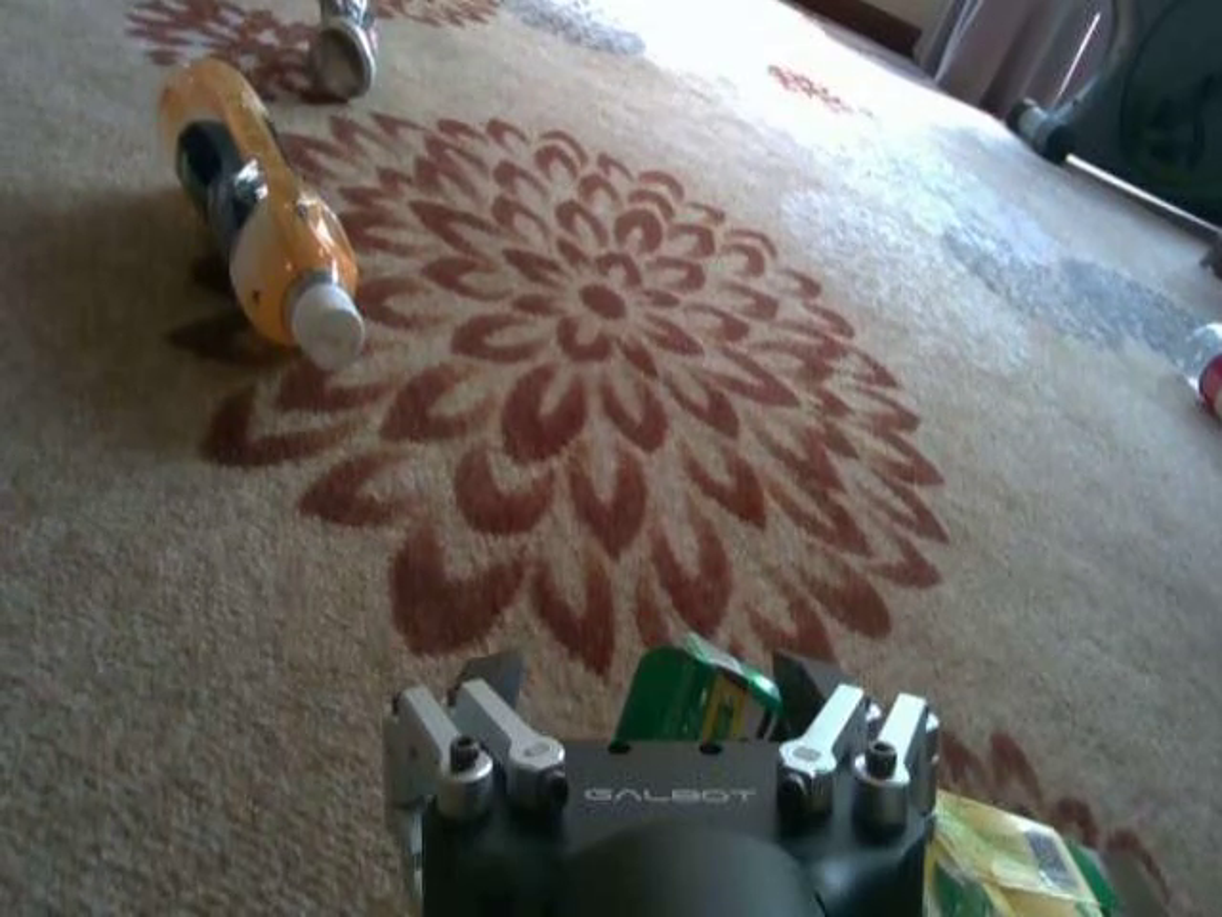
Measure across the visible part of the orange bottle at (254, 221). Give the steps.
Physical size: about 5.8 cm
Endpoints: (216, 240), (313, 192)
Size in the image = sqrt((313 - 216)^2 + (240 - 192)^2) = 108 px
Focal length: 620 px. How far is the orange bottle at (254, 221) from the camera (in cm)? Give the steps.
Depth = focal length * physical size / size in the image = 620 * 5.8 / 108 = 33.3 cm
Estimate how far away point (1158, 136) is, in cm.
189.8
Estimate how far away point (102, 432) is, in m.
0.284
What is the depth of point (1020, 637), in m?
0.385
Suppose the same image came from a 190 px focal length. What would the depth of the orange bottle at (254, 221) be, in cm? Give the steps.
Depth = focal length * physical size / size in the image = 190 * 5.8 / 108 = 10.2 cm
